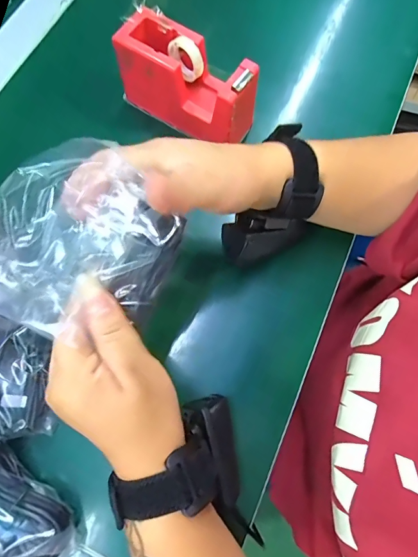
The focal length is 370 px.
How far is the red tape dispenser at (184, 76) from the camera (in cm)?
34.6
